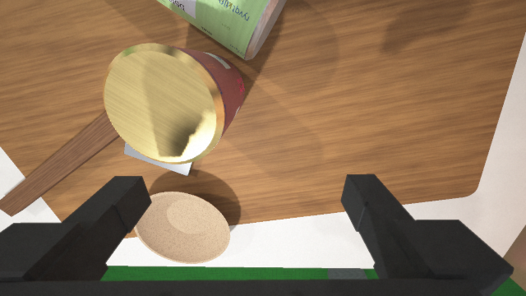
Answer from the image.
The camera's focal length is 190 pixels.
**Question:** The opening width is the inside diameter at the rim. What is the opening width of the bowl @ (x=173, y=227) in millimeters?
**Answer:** 124 mm

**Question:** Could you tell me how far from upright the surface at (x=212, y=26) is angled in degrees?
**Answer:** 36°

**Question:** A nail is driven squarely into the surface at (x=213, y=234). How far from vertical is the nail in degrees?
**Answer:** 38°

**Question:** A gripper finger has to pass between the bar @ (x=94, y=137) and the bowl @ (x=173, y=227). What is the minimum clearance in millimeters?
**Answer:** 80 mm

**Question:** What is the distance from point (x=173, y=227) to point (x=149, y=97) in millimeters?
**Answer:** 245 mm

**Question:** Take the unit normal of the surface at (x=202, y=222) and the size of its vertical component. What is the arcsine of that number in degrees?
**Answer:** 90°

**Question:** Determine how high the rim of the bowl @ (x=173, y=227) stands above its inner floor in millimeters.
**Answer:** 26 mm

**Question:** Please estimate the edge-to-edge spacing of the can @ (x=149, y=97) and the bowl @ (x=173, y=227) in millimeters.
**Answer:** 85 mm

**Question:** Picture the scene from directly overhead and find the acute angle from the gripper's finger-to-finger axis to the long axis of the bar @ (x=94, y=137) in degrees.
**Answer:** 32°

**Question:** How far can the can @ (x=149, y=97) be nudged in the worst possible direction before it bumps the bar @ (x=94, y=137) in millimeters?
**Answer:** 61 mm

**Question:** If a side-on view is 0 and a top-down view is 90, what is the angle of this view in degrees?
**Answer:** 66°

